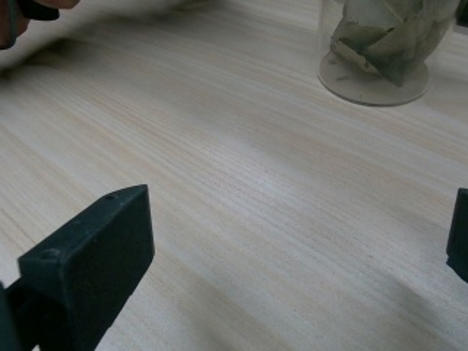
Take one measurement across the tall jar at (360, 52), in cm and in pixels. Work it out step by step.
True size ≈ 5.5 cm
Edge pixels: (319, 52), (433, 52)
Apparent size = 433 - 319 = 114 px
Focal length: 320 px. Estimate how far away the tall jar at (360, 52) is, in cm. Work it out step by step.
Depth = focal length · true size / apparent size = 320 · 5.5 / 114 = 15.4 cm
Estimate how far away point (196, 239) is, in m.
0.126
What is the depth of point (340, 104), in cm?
16.9
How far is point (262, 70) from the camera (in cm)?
19.0
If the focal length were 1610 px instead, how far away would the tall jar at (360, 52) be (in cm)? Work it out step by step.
Depth = focal length · true size / apparent size = 1610 · 5.5 / 114 = 77.7 cm
